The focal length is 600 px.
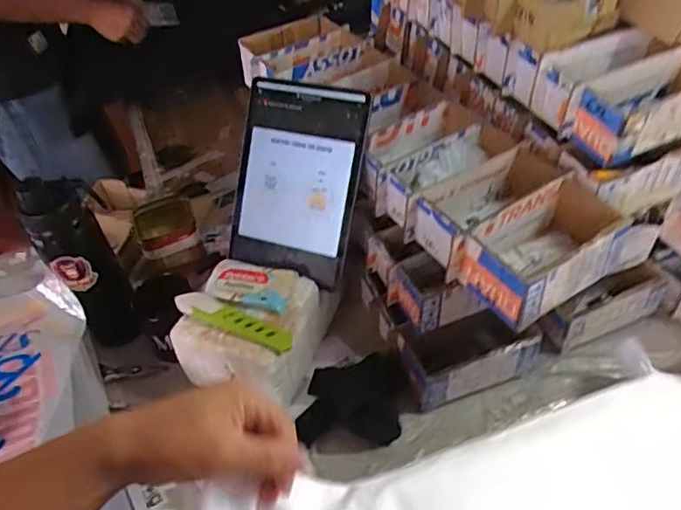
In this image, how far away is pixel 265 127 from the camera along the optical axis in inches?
30.38

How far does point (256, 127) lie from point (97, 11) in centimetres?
72.6

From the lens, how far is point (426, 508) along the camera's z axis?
1.404 feet

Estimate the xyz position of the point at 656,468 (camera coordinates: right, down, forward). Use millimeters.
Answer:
(258, 175, 494)

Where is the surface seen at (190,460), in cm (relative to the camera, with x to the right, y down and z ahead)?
(-9.7, 13.3, 38.4)

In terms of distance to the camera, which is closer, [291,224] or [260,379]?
[260,379]

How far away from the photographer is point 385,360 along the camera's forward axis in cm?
74.1

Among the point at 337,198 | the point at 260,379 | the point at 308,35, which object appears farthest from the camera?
the point at 308,35

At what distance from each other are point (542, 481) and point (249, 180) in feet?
1.67

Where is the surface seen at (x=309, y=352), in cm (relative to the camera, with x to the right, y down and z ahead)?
(-4.1, 12.6, 77.2)

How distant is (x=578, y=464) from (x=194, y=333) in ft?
1.43

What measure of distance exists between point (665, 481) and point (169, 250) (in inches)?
27.10

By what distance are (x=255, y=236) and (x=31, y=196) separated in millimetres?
274

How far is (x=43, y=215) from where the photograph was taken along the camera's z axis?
668 mm

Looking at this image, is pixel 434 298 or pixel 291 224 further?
pixel 291 224

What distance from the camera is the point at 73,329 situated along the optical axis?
714 millimetres

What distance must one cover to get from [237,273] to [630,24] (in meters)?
0.56

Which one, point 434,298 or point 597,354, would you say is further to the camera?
point 597,354

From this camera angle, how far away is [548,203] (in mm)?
692

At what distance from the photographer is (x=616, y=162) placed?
663 millimetres

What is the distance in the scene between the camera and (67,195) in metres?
0.67

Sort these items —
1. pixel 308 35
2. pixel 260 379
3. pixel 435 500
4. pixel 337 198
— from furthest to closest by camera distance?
pixel 308 35
pixel 337 198
pixel 260 379
pixel 435 500

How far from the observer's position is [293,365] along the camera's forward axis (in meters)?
0.73
